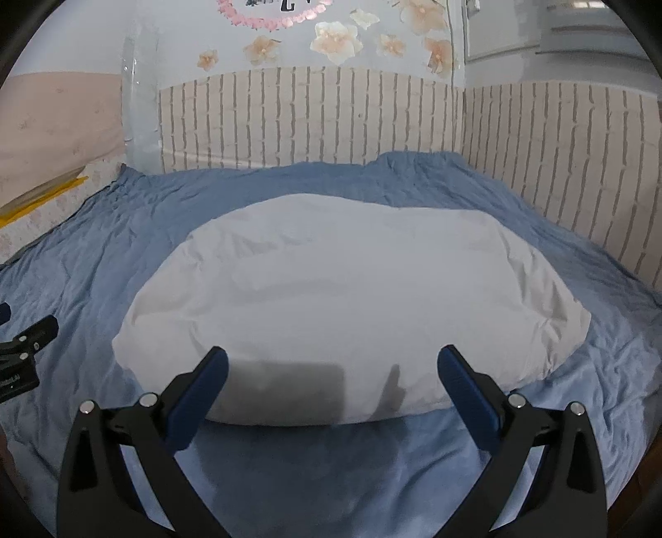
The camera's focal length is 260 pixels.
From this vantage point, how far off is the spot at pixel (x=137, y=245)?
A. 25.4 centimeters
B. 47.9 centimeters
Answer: B
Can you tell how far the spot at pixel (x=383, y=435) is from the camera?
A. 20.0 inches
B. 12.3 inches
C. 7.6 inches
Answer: C
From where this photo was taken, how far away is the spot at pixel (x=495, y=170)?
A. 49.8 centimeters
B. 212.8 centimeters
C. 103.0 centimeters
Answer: C
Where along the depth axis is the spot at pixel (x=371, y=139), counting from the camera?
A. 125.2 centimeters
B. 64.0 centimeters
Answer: A
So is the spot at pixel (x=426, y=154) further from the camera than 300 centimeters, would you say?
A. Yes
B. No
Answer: B
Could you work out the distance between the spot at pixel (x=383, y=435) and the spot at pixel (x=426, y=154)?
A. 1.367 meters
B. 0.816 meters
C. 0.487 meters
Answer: A
